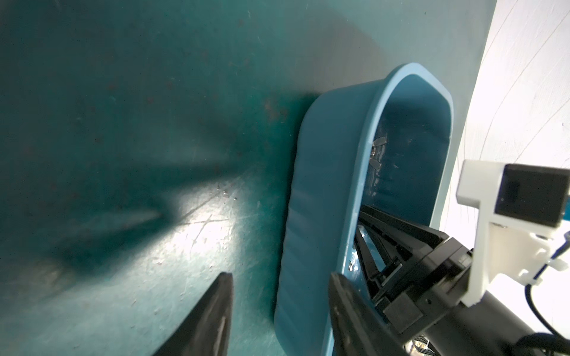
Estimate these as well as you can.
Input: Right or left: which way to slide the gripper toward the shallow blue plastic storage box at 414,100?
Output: Right, judging by the image.
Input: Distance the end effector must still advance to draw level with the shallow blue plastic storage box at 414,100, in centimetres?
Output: Approx. 11.2 cm.
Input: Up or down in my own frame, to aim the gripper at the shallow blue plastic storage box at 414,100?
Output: You'd move up.
